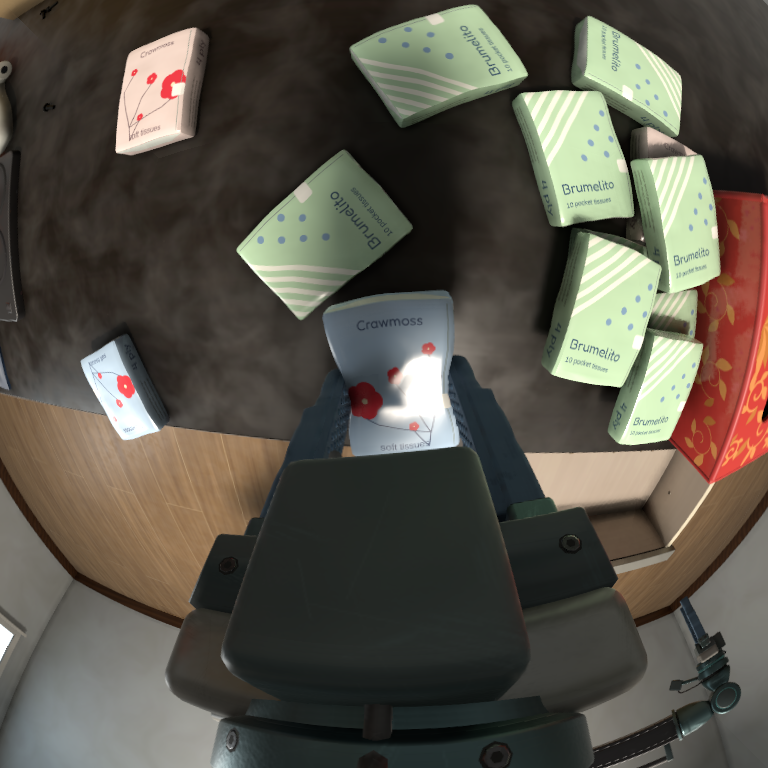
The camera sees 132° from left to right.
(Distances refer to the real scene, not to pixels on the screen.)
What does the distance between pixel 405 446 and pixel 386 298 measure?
7.5 cm

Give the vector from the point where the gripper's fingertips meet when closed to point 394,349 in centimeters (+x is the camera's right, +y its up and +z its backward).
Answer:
(-0.2, 1.1, 2.3)

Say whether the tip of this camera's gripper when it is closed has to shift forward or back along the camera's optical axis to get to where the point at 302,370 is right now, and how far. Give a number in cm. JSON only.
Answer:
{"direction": "forward", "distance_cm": 4.7}

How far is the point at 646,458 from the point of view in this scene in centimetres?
44.7

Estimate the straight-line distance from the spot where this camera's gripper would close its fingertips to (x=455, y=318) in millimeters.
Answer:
59

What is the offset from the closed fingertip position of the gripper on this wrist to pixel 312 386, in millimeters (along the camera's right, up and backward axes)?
(-55, -5, -52)

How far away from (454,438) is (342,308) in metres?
0.085

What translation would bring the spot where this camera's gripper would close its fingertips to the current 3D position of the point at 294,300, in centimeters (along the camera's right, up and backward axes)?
(-5.6, 4.2, -0.4)

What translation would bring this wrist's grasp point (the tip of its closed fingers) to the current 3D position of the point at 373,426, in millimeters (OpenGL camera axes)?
(-12, -24, 6)

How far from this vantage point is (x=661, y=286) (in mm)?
146

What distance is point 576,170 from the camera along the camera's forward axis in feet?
0.437

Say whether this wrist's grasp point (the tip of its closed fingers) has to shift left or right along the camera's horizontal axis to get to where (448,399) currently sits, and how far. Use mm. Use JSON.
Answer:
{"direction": "right", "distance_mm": 23}

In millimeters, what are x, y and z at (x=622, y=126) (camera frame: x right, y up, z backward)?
(155, 167, -130)

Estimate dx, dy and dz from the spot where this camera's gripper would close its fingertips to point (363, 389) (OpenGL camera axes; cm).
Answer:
(-1.6, -0.6, 1.5)

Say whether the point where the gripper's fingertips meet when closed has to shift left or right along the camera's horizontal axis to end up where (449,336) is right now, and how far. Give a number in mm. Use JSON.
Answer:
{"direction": "right", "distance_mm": 21}

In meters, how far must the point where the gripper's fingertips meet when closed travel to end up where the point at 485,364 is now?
0.073

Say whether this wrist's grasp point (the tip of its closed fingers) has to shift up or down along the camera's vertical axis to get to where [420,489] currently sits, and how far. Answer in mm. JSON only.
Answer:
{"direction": "down", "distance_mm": 18}

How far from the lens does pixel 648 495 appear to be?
49.1cm

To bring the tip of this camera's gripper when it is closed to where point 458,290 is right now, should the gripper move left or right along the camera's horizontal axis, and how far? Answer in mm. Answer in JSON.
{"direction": "right", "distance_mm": 37}

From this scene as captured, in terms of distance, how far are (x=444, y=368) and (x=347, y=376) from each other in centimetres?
4.4
